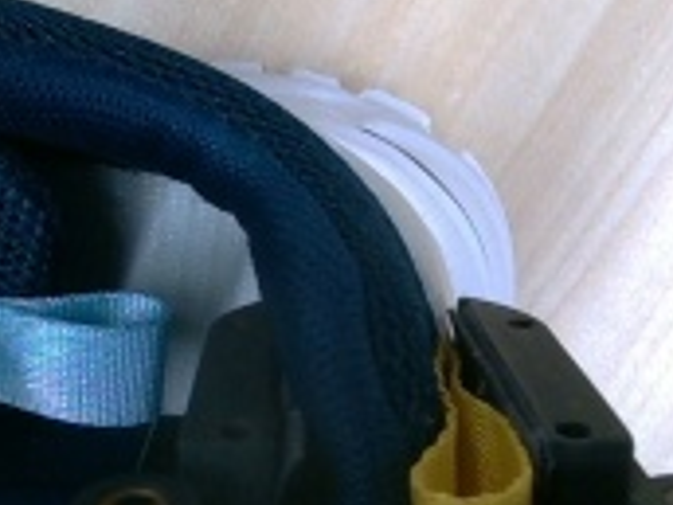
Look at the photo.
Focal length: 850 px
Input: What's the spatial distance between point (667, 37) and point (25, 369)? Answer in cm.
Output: 14.0
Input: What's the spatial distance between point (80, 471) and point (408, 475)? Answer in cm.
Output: 6.0
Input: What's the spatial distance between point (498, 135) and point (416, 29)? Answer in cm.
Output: 2.7
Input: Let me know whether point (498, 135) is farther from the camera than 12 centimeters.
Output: yes
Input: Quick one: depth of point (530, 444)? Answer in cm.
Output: 8.0
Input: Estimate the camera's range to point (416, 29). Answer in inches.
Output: 6.8
